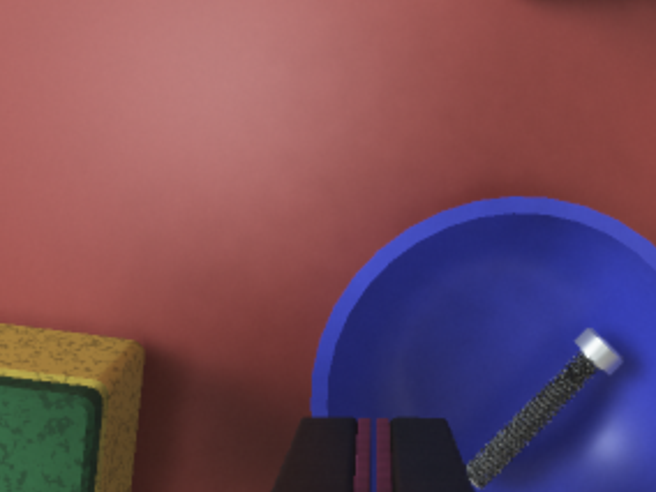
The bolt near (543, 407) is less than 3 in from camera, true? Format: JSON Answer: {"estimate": false}
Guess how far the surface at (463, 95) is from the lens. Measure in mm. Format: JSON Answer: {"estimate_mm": 142}
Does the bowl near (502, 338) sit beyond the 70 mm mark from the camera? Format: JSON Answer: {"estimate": true}
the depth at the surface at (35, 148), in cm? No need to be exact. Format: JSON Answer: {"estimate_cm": 15}
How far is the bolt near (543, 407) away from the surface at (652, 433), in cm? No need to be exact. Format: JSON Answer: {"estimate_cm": 2}
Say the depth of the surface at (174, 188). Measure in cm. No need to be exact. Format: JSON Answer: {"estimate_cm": 15}
